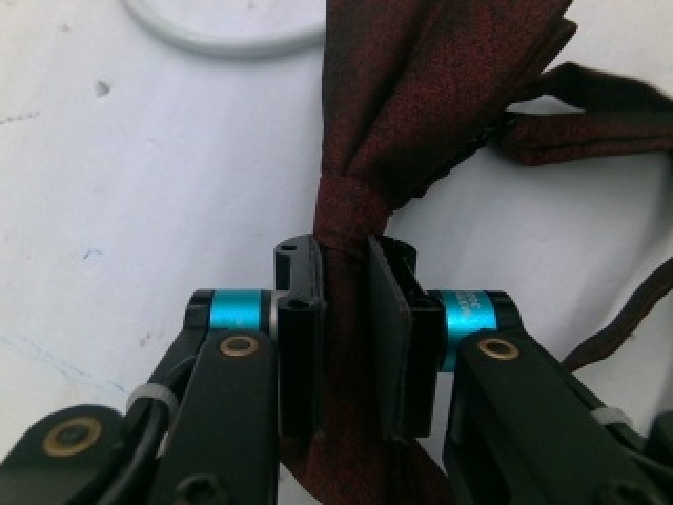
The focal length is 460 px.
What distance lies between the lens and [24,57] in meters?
0.163

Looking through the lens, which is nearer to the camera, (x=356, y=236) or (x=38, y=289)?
(x=356, y=236)

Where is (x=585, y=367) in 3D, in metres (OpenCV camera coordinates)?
(0.059, 0.027, 0.114)

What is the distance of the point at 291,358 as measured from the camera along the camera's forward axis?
7.6 cm

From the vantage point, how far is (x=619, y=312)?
0.115m

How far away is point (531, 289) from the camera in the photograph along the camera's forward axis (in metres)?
0.119

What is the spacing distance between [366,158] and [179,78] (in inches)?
3.43

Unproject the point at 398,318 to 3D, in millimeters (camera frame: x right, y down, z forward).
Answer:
(10, 11, 74)

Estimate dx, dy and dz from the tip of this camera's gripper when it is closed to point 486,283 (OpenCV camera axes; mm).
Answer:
(39, 0, 7)

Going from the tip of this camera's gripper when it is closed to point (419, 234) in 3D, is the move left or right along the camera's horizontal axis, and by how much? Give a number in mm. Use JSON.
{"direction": "right", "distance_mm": 23}

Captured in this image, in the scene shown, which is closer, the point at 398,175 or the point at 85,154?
the point at 398,175

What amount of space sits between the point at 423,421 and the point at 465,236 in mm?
60

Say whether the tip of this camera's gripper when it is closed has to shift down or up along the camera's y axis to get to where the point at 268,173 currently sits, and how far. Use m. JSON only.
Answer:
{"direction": "up", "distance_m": 0.031}

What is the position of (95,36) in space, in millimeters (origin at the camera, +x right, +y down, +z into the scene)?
(-88, -79, 159)

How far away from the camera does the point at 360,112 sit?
0.096m

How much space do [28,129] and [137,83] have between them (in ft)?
0.151

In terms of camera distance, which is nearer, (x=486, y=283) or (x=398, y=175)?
(x=398, y=175)

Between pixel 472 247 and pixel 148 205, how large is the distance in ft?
0.324

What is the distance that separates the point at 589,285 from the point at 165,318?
0.115 metres

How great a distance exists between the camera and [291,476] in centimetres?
10.2

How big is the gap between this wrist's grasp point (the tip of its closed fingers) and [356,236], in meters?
0.018

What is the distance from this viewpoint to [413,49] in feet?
0.304

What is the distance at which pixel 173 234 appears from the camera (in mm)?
139

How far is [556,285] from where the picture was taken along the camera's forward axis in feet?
0.388

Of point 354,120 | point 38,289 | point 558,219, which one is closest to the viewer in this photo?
point 354,120

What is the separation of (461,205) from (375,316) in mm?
51

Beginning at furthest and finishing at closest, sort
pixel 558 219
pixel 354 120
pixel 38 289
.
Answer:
pixel 38 289 → pixel 558 219 → pixel 354 120
